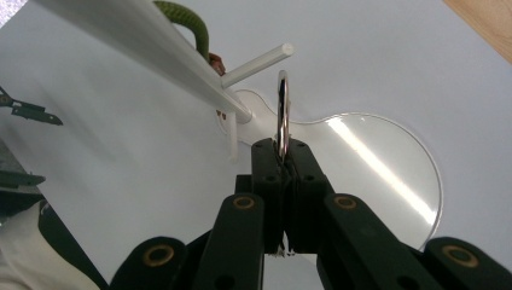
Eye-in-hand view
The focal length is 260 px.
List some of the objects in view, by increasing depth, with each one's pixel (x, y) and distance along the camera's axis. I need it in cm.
- white rack stand: [137, 28], 7.8 cm
- green braided rope: [176, 13], 10.5 cm

